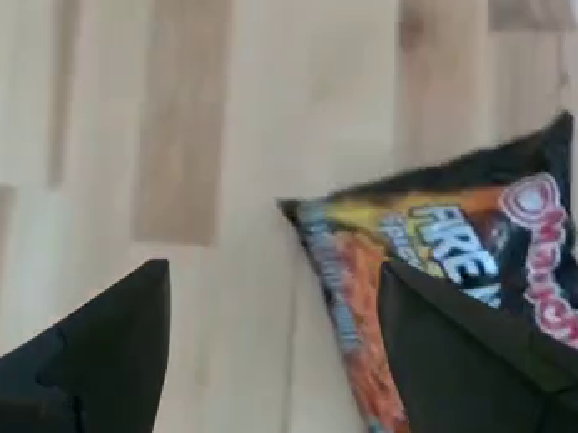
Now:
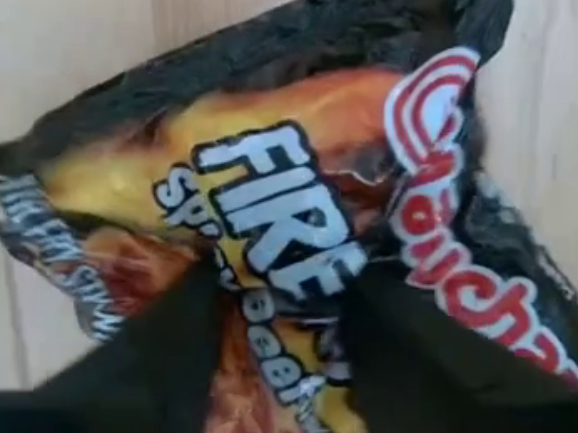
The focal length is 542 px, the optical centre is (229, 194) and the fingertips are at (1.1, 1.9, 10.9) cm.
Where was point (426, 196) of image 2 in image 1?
[543, 249]
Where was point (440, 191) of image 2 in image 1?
[550, 249]
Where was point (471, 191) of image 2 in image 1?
[569, 259]
